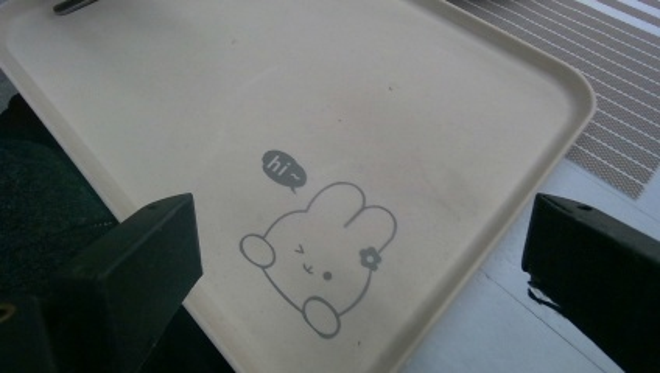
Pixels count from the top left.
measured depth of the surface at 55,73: 9.5 inches
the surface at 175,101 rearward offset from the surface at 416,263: 2.1 inches
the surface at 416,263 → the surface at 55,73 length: 11.0 inches
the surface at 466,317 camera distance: 6.4 inches
